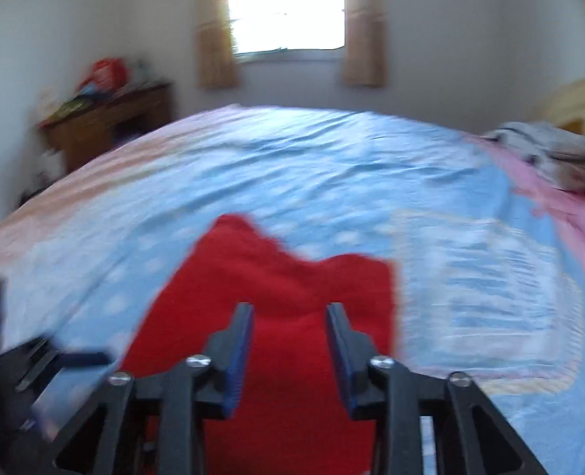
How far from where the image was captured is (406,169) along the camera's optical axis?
20.19 inches

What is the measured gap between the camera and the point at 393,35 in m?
1.366

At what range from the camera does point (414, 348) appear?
0.197 metres

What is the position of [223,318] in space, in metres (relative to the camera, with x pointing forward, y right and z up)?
(0.182, -0.049, -0.058)

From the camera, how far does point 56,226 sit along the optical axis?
369 mm

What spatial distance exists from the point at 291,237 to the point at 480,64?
2.054m

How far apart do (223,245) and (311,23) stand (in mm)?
2114

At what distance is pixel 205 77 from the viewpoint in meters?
1.827

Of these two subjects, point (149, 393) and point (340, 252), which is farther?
point (340, 252)

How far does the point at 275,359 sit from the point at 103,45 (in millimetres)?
2912

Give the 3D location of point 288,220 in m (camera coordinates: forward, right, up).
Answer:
(0.356, -0.005, 0.023)

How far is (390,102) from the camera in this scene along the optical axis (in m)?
1.653

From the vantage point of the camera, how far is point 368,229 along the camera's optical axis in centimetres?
33.5

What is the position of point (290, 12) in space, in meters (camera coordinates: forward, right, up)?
(1.540, -0.007, 1.747)

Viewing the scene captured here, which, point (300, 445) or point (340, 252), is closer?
point (300, 445)

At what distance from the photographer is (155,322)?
0.173 meters

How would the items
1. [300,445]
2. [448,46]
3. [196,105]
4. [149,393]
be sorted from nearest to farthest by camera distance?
1. [149,393]
2. [300,445]
3. [448,46]
4. [196,105]

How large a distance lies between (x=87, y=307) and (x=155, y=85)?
2313 mm

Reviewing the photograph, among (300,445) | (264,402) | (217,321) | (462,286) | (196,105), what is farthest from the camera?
(196,105)

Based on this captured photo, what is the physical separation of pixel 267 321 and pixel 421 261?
196mm

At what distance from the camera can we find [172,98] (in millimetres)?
2075

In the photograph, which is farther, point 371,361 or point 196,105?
point 196,105

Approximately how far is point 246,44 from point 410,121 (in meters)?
1.564
